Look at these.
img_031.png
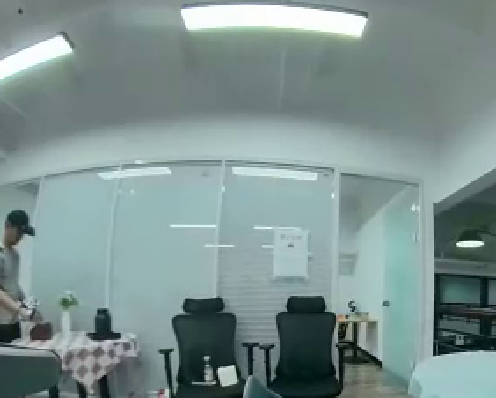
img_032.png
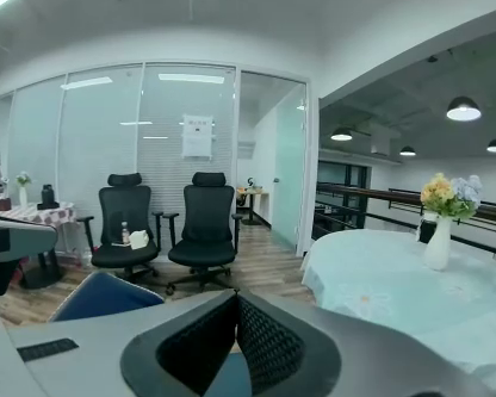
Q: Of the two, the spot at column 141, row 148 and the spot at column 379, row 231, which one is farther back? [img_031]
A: the spot at column 379, row 231
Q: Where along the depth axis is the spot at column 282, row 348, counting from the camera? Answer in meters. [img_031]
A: 1.92m
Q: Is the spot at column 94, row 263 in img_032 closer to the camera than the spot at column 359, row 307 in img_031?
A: yes
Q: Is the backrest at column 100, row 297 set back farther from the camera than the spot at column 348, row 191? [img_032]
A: no
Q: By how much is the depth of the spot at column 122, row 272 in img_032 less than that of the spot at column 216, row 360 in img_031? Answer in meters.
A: 0.41m
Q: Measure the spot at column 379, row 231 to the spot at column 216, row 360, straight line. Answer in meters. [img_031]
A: 2.87m
